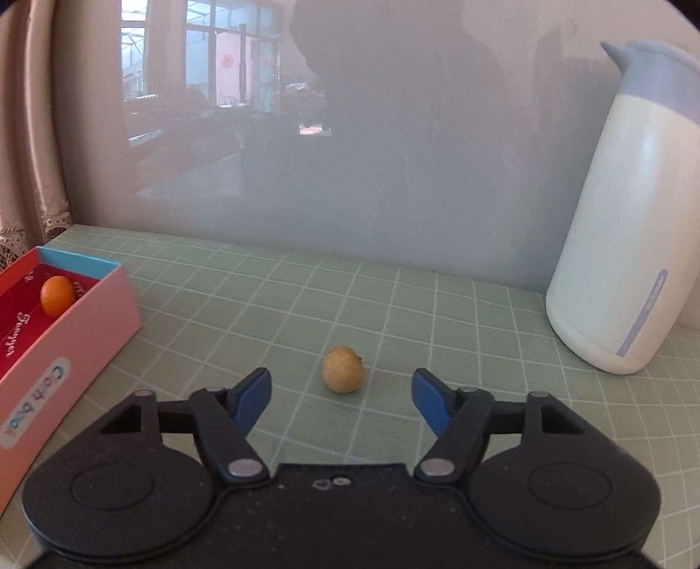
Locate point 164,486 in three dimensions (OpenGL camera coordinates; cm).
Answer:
(-3.3, -3.5, -4.6)

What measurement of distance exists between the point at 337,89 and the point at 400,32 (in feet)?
0.284

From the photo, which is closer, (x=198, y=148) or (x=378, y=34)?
(x=378, y=34)

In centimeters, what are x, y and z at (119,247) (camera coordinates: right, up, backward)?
(-28.3, 6.5, -34.0)

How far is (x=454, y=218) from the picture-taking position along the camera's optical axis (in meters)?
0.308

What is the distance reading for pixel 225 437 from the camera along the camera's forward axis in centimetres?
6.6

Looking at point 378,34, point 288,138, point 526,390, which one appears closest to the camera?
point 526,390

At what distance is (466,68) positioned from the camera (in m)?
0.226

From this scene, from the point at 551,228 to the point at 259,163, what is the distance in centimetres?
32.2

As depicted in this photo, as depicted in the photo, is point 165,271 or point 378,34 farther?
point 165,271

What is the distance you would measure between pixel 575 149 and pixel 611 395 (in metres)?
0.224

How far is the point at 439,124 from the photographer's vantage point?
0.866ft

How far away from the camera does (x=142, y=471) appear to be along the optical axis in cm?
4.9

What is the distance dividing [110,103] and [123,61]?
0.073m

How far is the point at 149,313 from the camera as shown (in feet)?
0.799

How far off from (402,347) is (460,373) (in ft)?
0.149

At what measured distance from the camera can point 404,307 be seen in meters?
0.264

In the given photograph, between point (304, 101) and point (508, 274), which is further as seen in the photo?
point (508, 274)

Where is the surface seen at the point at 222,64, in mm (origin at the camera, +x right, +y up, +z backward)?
(-136, 263, -278)

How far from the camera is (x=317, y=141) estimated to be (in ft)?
1.005

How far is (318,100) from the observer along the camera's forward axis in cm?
28.2

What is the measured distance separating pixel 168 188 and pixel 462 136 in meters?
0.374

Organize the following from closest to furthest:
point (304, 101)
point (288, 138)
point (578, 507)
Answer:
point (578, 507) < point (304, 101) < point (288, 138)
